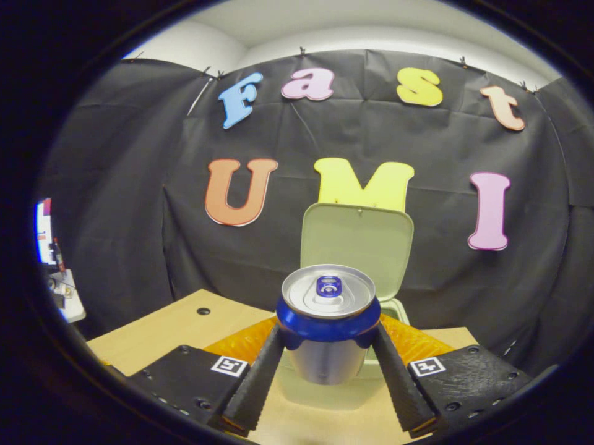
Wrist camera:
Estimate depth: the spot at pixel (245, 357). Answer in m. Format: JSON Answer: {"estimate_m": 0.074}
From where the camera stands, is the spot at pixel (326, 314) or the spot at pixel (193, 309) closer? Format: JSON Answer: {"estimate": "spot at pixel (326, 314)"}
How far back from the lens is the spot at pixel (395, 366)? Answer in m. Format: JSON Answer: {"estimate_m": 0.056}
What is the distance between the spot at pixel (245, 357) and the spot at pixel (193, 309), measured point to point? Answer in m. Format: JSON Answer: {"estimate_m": 0.773}
